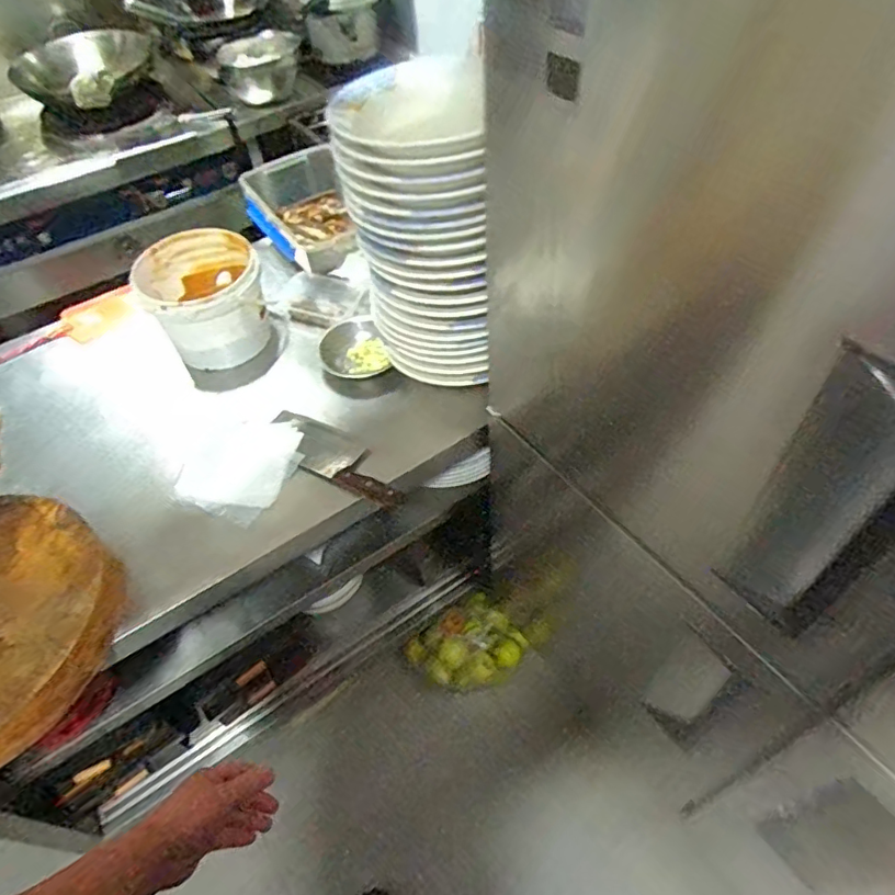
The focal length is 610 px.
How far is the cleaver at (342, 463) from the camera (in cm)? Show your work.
Endpoints: (273, 420), (401, 501)
Actual size ~ 26.3 cm
Size in the image = sqrt((401 - 273)**2 + (501 - 420)**2) = 151 px
Distance from the camera = focal length * actual size / size in the image = 610 * 26.3 / 151 = 106.2 cm
